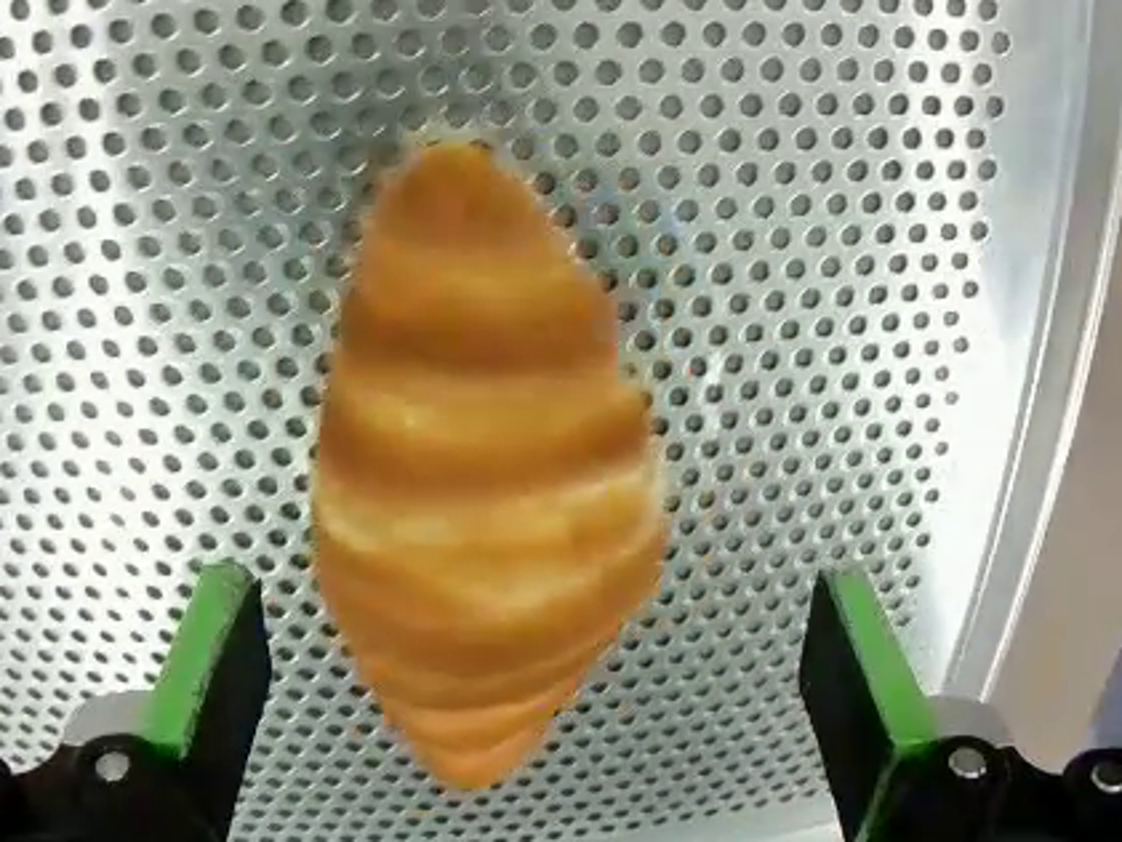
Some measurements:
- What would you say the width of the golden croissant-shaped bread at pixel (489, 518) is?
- 6.2 cm
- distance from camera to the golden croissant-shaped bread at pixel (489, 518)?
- 15.9 cm
